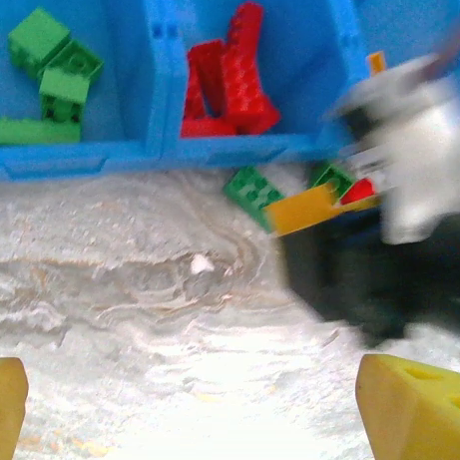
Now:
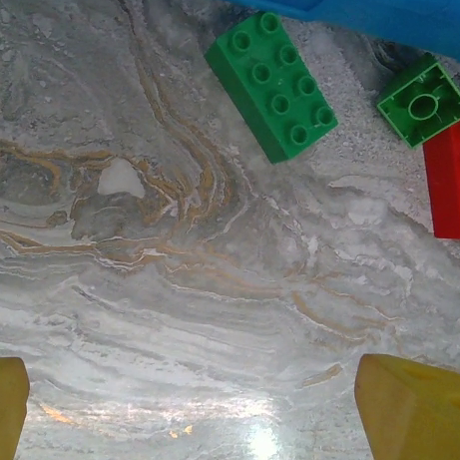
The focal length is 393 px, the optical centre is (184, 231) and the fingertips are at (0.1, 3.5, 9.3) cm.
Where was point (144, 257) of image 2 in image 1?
[223, 300]
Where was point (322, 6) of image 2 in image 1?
[275, 158]
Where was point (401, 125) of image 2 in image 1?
[324, 197]
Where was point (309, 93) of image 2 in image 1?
[278, 197]
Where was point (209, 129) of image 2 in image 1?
[234, 226]
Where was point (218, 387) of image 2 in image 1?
[280, 360]
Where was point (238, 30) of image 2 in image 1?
[236, 177]
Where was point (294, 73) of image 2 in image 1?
[268, 190]
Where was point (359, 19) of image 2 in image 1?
[291, 159]
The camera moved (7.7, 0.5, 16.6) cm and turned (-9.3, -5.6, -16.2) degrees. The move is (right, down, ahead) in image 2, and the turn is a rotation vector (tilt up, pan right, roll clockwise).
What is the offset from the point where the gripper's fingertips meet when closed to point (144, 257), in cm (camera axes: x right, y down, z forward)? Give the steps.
In image 1: (223, 300)
Lens distortion: small
With the camera's turn undone = (223, 300) rotated by (9.3, 5.6, 16.2) degrees = (249, 250)
Shift in x = 249 - 144 = 105 px
Pixels from centre = 249 - 184 = 65 px
Depth = (focal length · move right - pixels from centre · move ahead) / shift = (393 · 7.7 - 65 · 16.6) / 105 = (3026.1 - 1079) / 105 = 1947.1 / 105 = 18.5 cm
Right of the camera = (x - centre x) · depth / focal length = (144 - 184) · 18.5 / 393 = -1.9 cm
Down from the camera = (y - centre y) · depth / focal length = (257 - 231) · 18.5 / 393 = 1.2 cm
Offset = (right, down, depth) - fingertips = (-1.9, 1.2, 18.5) - (0.1, 3.5, 9.3) = (-2.0, -2.3, 9.2) cm
Between the fingers? no
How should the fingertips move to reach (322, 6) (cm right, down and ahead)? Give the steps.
In image 1: (275, 158)
Lens distortion: small
With the camera's turn undone = (275, 158) rotated by (9.3, 5.6, 16.2) degrees = (348, 123)
Shift in y = 123 - 6 = 117 px
Pixels from centre = 123 - 231 = -108 px
Depth = (focal length · move down - pixels from centre · move ahead) / shift = (393 · 0.5 - (-108) · 16.6) / 117 = (196.5 - (-1792.8)) / 117 = 1989.3 / 117 = 17.0 cm
Right of the camera = (x - centre x) · depth / focal length = (322 - 184) · 17.0 / 393 = 6.0 cm
Down from the camera = (y - centre y) · depth / focal length = (6 - 231) · 17.0 / 393 = -9.7 cm
Offset = (right, down, depth) - fingertips = (6.0, -9.7, 17.0) - (0.1, 3.5, 9.3) = (5.9, -13.2, 7.7) cm
Between the fingers? no
